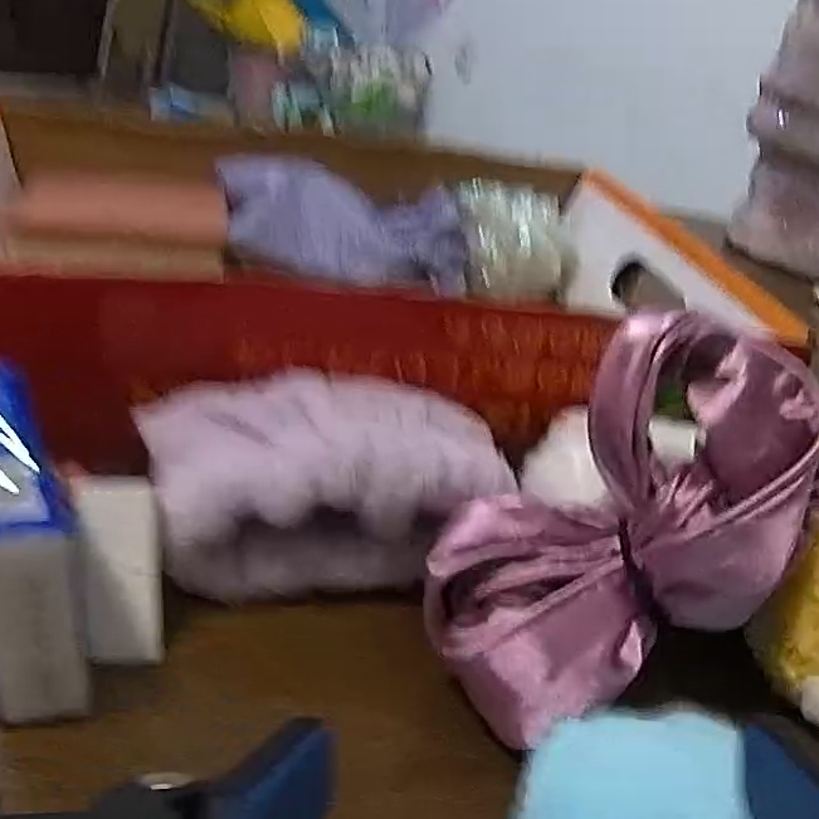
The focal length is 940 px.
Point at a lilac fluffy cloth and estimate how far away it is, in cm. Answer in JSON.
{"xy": [307, 483], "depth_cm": 22.6}
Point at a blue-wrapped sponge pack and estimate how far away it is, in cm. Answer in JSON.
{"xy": [5, 534], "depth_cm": 15.8}
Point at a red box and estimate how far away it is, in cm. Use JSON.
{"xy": [295, 345], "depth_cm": 26.1}
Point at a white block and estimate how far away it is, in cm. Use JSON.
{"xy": [118, 559], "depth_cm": 20.6}
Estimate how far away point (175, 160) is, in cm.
41.1
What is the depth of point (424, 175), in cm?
46.0
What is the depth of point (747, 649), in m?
0.281
